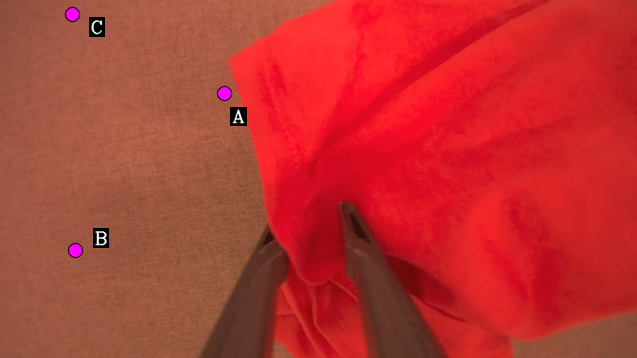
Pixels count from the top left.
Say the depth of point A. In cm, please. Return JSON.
{"estimate_cm": 15.2}

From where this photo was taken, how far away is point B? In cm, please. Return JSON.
{"estimate_cm": 15.5}

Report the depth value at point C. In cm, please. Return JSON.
{"estimate_cm": 18.0}

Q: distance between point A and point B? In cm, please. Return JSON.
{"estimate_cm": 14.4}

